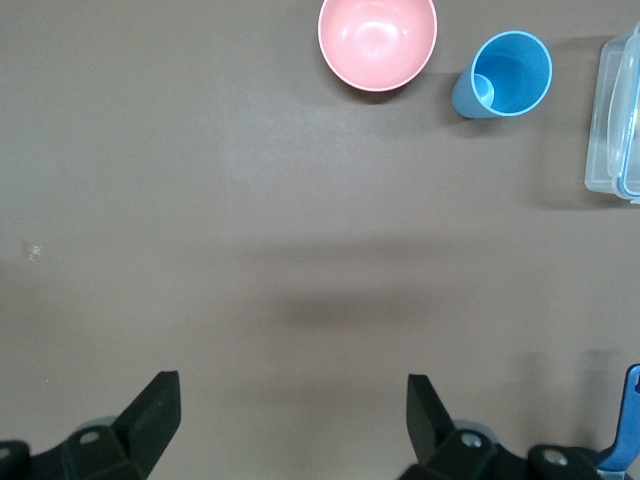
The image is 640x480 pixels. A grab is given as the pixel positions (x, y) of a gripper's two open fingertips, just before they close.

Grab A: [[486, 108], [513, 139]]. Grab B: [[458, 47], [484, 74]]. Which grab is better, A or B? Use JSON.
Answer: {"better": "B", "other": "finger_hits_object"}

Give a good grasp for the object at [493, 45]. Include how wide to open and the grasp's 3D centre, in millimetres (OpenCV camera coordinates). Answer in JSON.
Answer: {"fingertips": [[469, 45], [488, 126]], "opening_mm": 90, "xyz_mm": [174, -172, 427]}

